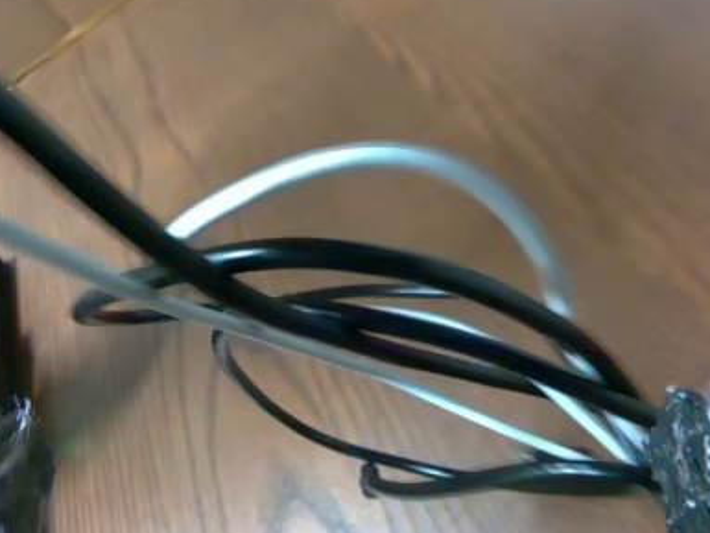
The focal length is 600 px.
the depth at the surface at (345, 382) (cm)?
around 34.1 centimeters
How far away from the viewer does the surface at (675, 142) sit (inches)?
around 13.2 inches
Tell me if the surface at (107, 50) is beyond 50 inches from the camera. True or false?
false
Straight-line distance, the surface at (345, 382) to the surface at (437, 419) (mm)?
around 59 millimeters
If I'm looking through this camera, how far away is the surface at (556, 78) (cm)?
around 39.6 centimeters
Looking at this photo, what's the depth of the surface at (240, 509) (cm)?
around 32.7 centimeters
